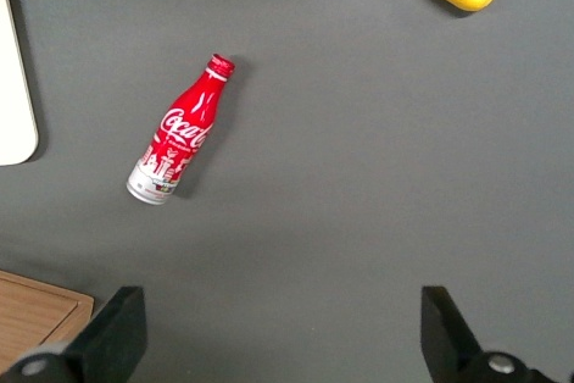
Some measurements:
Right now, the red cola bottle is 40.2 centimeters from the gripper tips.
